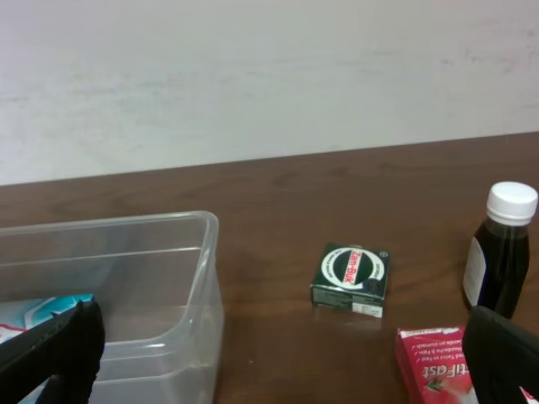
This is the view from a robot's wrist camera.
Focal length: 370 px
In this photo, the way the small green box at (352, 274) must go, left or right, to reach the white cap at (512, 202) is right.
In image terms, the vertical direction the white cap at (512, 202) must move to reach the small green box at (352, 274) is down.
